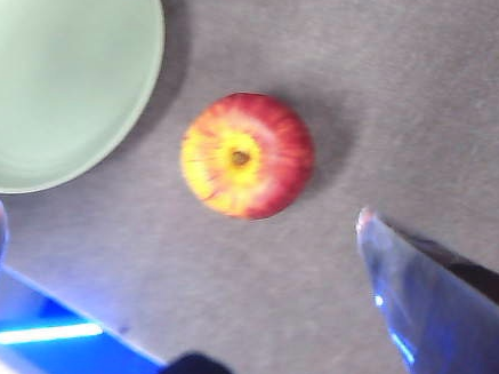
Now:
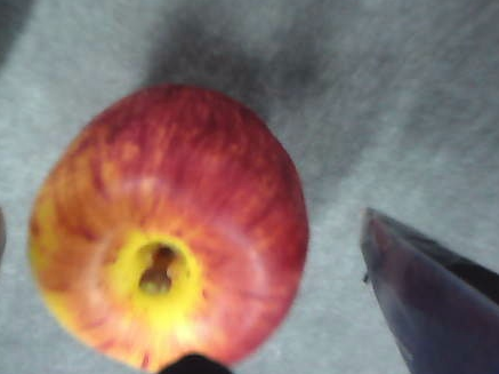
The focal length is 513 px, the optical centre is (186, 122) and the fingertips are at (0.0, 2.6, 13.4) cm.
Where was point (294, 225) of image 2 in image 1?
[298, 126]
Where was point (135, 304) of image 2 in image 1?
[229, 172]
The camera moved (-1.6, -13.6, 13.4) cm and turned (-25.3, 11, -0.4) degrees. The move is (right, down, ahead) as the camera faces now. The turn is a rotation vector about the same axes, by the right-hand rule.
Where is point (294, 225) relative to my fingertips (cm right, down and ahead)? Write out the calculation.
In image 1: (298, 126)
Lens distortion: small
Corrected for the turn = (298, 126) rotated by (25.3, -11, 0.4) degrees = (203, -113)
Parallax in y = -113 - 225 = -338 px
Pixels from centre = -113 - 122 = -235 px
Depth = (focal length * move down - pixels from centre * move ahead) / parallax = (513 * (-13.6) - (-235) * 13.4) / (-338) = (-6976.8 - (-3149)) / (-338) = -3827.8 / (-338) = 11.3 cm
Right of the camera = (x - centre x) * depth / focal length = (294 - 186) * 11.3 / 513 = 2.4 cm
Down from the camera = (y - centre y) * depth / focal length = (225 - 122) * 11.3 / 513 = 2.3 cm
Offset = (right, down, depth) - fingertips = (2.4, 2.3, 11.3) - (0.0, 2.6, 13.4) = (2.4, -0.3, -2.1) cm
Is that point where the fingertips would close? maybe
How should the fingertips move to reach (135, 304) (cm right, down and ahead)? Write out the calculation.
In image 1: (229, 172)
Lens distortion: small
Corrected for the turn = (229, 172) rotated by (25.3, -11, 0.4) degrees = (129, -63)
Parallax in y = -63 - 304 = -367 px
Pixels from centre = -63 - 122 = -185 px
Depth = (focal length * move down - pixels from centre * move ahead) / parallax = (513 * (-13.6) - (-185) * 13.4) / (-367) = (-6976.8 - (-2479)) / (-367) = -4497.8 / (-367) = 12.3 cm
Right of the camera = (x - centre x) * depth / focal length = (135 - 186) * 12.3 / 513 = -1.2 cm
Down from the camera = (y - centre y) * depth / focal length = (304 - 122) * 12.3 / 513 = 4.4 cm
Offset = (right, down, depth) - fingertips = (-1.2, 4.4, 12.3) - (0.0, 2.6, 13.4) = (-1.2, 1.8, -1.1) cm
Is that point where the fingertips would close? maybe
